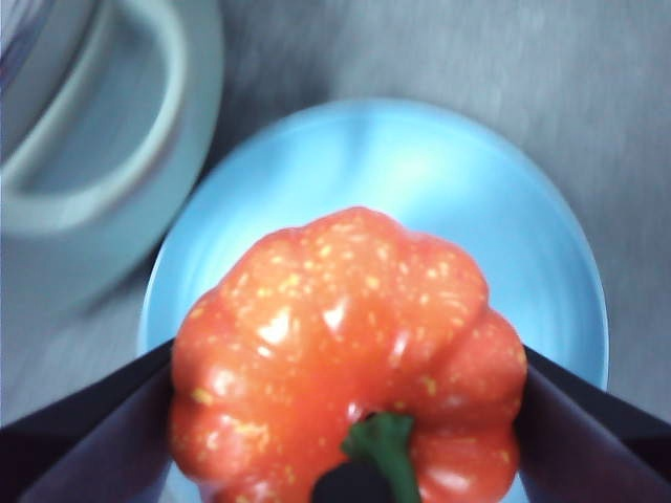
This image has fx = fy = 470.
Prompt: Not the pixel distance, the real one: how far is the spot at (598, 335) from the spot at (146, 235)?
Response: ~19.8 cm.

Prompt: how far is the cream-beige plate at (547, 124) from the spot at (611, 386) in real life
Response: Not found.

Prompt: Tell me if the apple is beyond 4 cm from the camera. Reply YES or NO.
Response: Not found.

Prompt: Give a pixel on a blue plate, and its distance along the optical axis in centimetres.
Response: (545, 263), 22.2 cm

